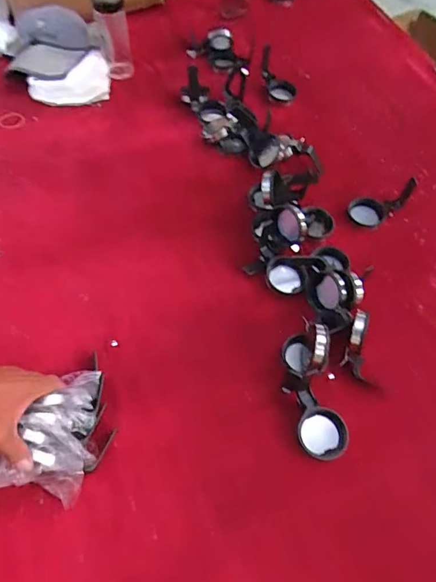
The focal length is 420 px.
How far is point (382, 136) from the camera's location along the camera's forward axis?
1.028m

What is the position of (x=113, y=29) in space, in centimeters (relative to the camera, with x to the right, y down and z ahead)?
(-23.5, -58.6, 98.0)

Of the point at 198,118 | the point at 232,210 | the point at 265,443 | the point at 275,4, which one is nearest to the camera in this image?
the point at 265,443

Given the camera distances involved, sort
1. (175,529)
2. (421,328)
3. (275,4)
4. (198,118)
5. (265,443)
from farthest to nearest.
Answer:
(275,4)
(198,118)
(421,328)
(265,443)
(175,529)

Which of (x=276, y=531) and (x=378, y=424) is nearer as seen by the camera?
(x=276, y=531)

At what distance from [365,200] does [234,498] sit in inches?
23.91

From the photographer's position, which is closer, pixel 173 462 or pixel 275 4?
pixel 173 462

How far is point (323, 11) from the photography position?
120.3 cm

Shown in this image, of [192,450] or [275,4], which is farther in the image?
[275,4]

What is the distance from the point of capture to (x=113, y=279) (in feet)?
2.406

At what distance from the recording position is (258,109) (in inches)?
44.74

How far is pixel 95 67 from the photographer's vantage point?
0.958m

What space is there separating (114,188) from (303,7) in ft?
2.705

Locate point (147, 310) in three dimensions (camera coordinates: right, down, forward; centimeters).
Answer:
(-11.7, 3.3, 70.4)

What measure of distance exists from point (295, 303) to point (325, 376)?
13.5 cm

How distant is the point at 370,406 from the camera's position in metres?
0.649

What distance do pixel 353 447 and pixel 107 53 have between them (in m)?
0.978

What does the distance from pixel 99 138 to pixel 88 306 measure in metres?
0.429

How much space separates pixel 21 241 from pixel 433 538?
821 mm

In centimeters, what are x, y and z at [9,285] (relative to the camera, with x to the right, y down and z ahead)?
(-35.8, -0.9, 74.1)

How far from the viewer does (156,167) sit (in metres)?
0.861

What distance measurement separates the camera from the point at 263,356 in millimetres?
661

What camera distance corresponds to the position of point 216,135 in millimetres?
909
